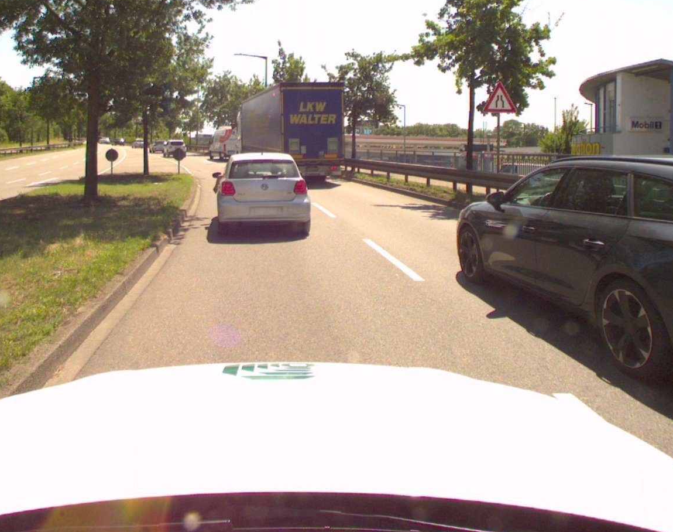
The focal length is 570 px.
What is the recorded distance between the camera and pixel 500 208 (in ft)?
19.6

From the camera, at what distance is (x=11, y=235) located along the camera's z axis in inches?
338

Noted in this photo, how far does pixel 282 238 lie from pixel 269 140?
15664 millimetres

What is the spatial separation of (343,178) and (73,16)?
16.6 metres

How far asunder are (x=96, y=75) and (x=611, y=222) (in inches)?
489

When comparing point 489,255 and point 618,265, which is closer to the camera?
point 618,265

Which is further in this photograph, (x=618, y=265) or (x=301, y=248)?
(x=301, y=248)

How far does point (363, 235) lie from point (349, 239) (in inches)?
18.8

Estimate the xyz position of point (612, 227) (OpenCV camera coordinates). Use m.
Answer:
(1.93, -0.30, 4.37)

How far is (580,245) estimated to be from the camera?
468 centimetres

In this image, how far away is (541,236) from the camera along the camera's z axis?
5.18 m

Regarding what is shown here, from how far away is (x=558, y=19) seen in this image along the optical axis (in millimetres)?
15334

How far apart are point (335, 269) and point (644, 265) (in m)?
3.81

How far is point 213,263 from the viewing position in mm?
7536

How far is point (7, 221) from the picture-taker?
33.4 ft

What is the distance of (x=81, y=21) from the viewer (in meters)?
10.9

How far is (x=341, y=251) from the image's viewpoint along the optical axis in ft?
28.1

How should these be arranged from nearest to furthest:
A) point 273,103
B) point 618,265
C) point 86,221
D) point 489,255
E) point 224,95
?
point 618,265 < point 489,255 < point 86,221 < point 273,103 < point 224,95

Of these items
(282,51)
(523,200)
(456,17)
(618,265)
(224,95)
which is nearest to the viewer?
(618,265)

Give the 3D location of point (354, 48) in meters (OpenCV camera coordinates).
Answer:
(0.88, -10.37, 26.65)

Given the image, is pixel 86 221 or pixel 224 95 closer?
pixel 86 221

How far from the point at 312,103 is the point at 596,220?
59.4 ft

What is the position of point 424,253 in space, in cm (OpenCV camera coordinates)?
(121, -21, 851)
